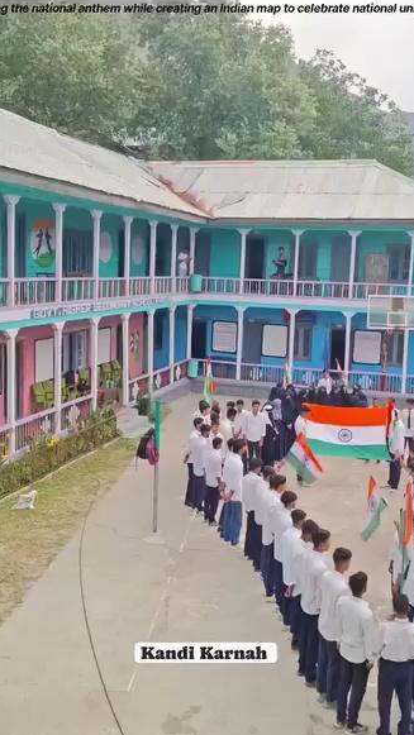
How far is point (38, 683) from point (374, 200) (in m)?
19.7

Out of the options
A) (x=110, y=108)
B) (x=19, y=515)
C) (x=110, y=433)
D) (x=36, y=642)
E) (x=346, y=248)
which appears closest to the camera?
(x=36, y=642)

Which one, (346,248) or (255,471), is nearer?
(255,471)

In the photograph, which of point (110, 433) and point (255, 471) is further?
point (110, 433)

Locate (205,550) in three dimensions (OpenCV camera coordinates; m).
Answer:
(-0.02, 2.50, 10.38)

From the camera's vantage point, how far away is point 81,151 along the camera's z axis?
20.5 meters

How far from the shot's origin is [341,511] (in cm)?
1251

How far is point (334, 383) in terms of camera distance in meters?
18.6

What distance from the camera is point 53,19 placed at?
82.4 ft

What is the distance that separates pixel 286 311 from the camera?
80.1 ft

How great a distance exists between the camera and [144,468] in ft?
48.3

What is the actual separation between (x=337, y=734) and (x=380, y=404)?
15.4 metres

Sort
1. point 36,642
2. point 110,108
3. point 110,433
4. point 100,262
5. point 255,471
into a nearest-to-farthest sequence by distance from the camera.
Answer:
point 36,642 → point 255,471 → point 110,433 → point 100,262 → point 110,108

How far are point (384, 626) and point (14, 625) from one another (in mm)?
3951

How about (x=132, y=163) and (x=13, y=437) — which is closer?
(x=13, y=437)

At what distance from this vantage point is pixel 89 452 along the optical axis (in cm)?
1595

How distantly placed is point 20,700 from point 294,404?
1080cm

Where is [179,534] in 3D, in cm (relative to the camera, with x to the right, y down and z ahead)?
(-40, 241, 1100)

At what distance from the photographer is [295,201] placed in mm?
24068

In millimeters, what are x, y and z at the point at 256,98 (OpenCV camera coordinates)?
(2008, -10963, 30745)

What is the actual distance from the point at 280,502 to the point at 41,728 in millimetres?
3699

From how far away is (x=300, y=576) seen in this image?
7.28m

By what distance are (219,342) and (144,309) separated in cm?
532
